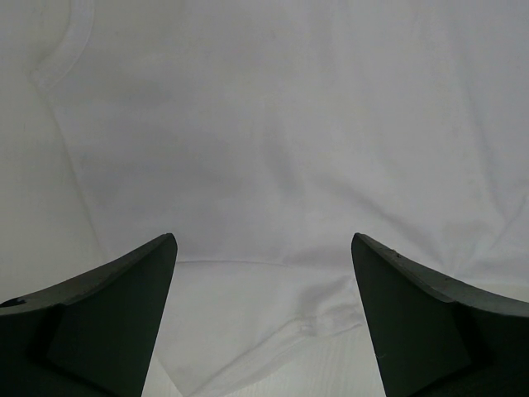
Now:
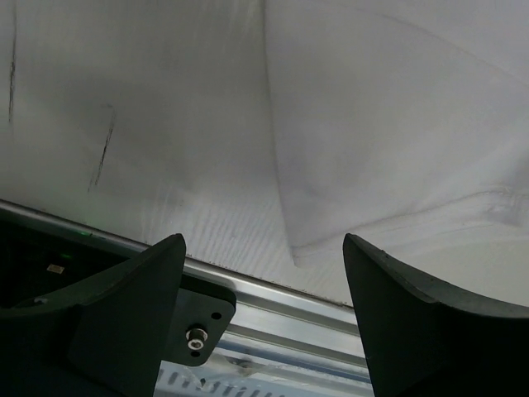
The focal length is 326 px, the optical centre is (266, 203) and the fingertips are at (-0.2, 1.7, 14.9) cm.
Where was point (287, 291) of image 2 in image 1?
out of view
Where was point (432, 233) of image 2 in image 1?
[273, 356]
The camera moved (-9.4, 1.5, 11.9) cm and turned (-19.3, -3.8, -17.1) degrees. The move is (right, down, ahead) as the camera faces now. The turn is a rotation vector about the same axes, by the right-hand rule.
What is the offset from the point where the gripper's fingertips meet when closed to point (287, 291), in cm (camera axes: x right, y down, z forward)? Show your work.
Same point in image 1: out of view, so can't triangulate
Estimated depth ≈ 20.2 cm
Right of the camera = (x − centre x) × depth / focal length = (287 − 266) × 20.2 / 326 = 1.3 cm
Down from the camera = (y − centre y) × depth / focal length = (291 − 203) × 20.2 / 326 = 5.5 cm
From the fingertips = (right, down, depth) − fingertips = (1.3, 5.5, 20.2) − (-0.2, 1.7, 14.9) = (1.5, 3.8, 5.3) cm
Would the fingertips close on that exact spot? no
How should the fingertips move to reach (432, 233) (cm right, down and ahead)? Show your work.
Same point in image 1: (273, 356)
Lens distortion: small
Without the rotation = (273, 356) rotated by (19.3, 3.8, 17.1) degrees = (267, 237)
Disparity in x = 267 − 432 = -165 px
Pixels from centre = 267 − 266 = 1 px
Depth = (focal length × move right − pixels from centre × move ahead) / disparity = (326 × (-9.4) − 1 × 11.9) / (-165) = (-3064.4 − 11.9) / (-165) = -3076.3 / (-165) = 18.6 cm
Right of the camera = (x − centre x) × depth / focal length = (432 − 266) × 18.6 / 326 = 9.5 cm
Down from the camera = (y − centre y) × depth / focal length = (233 − 203) × 18.6 / 326 = 1.7 cm
From the fingertips = (right, down, depth) − fingertips = (9.5, 1.7, 18.6) − (-0.2, 1.7, 14.9) = (9.7, 0.0, 3.7) cm
Would the fingertips close on that exact spot? no
